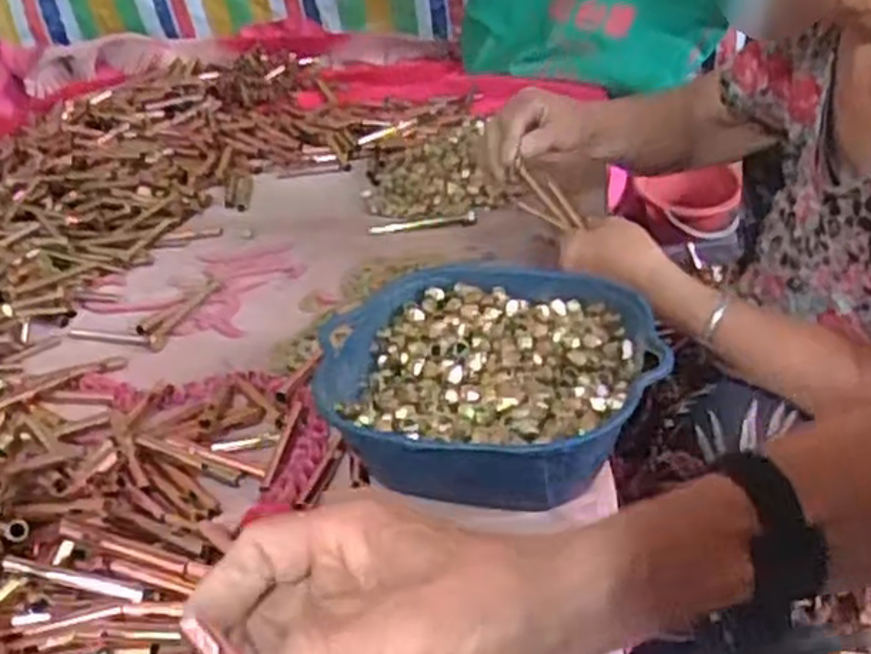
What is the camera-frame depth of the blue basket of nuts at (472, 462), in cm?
66.8
